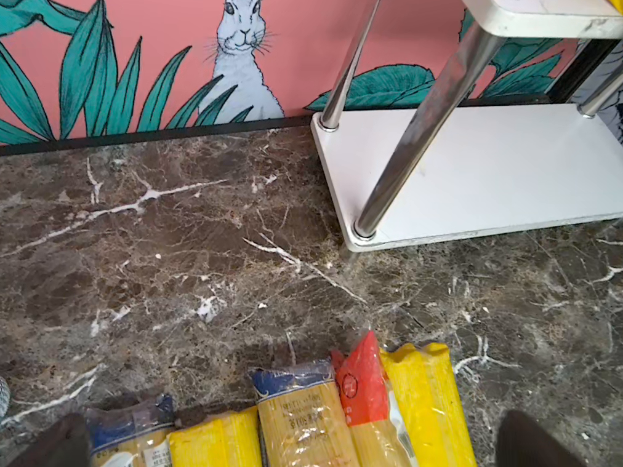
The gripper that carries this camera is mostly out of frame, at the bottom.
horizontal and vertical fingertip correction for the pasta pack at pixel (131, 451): left: 14 cm, then down: 26 cm
